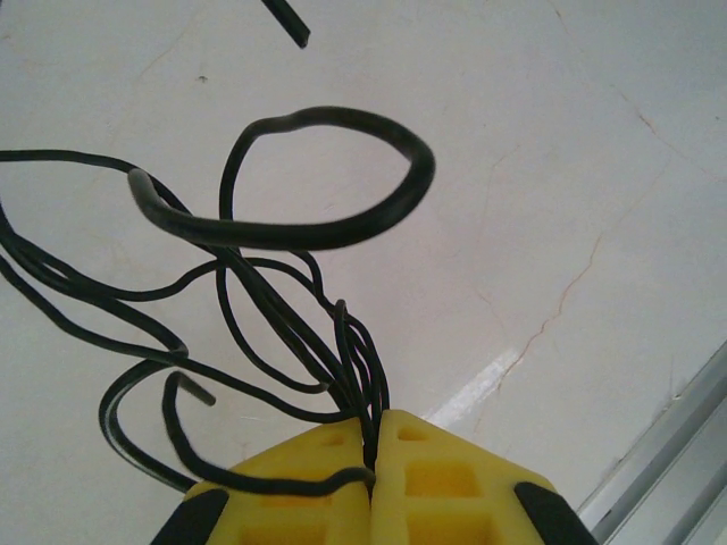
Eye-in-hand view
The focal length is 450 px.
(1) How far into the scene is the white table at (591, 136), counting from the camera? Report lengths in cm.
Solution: 22.8 centimeters.
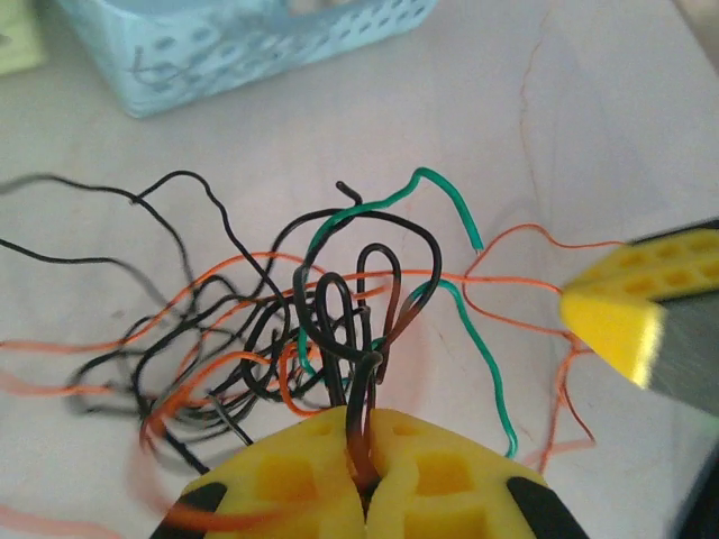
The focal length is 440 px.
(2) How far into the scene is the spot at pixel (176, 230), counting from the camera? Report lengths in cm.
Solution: 20.2 centimeters.
